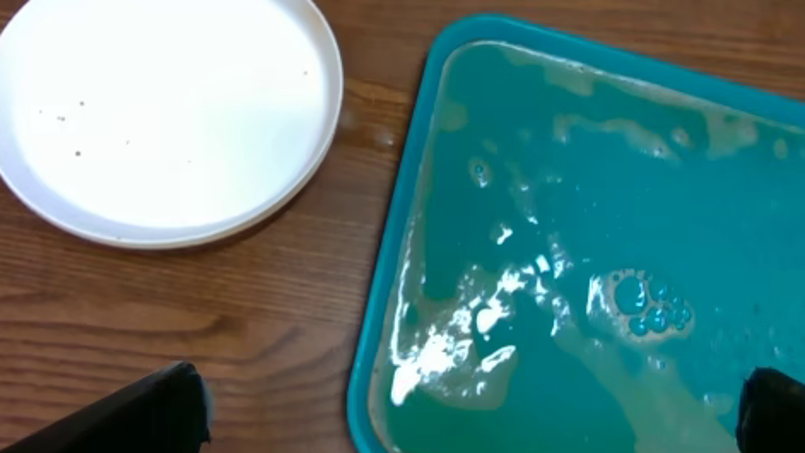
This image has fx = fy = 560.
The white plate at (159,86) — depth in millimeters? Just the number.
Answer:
328
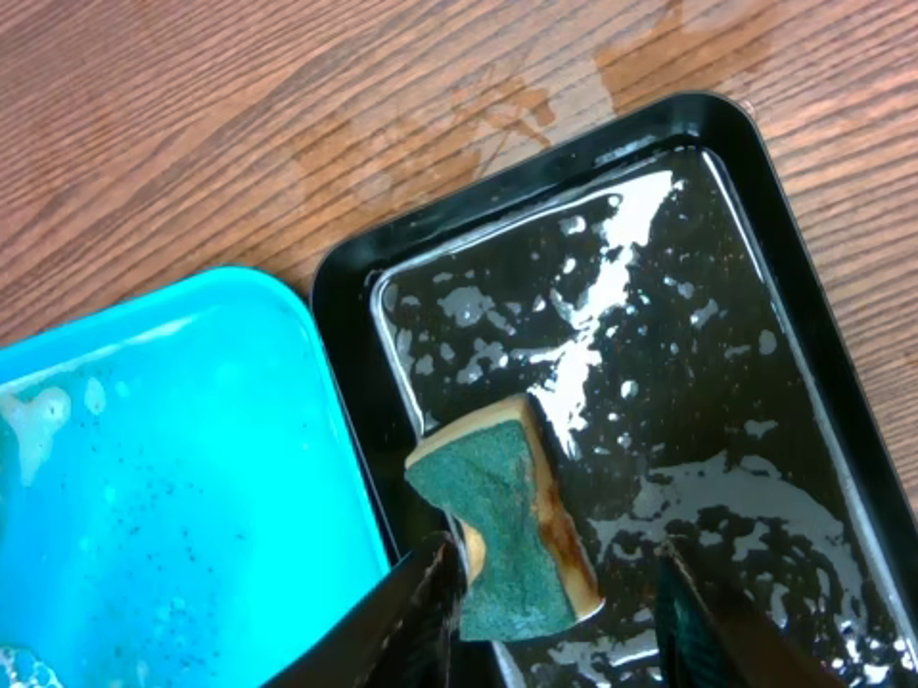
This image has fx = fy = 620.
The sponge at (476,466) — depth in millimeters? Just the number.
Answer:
251
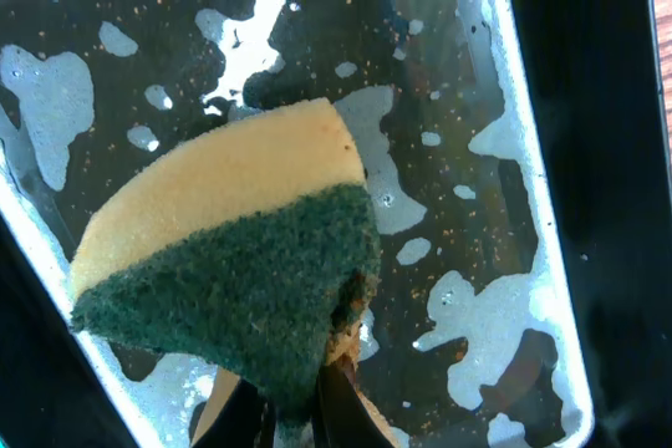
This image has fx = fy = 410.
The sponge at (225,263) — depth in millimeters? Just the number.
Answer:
73
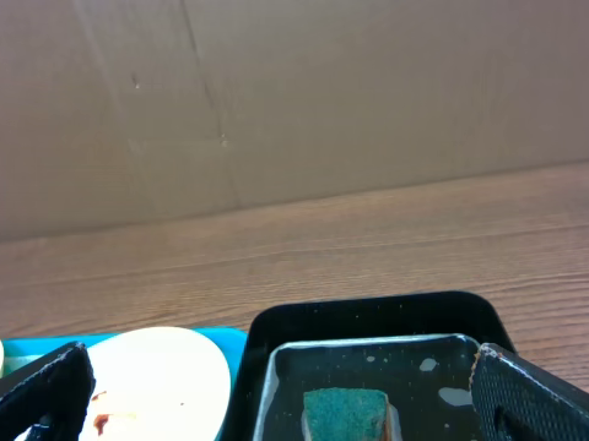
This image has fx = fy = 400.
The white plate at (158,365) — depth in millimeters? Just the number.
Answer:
352
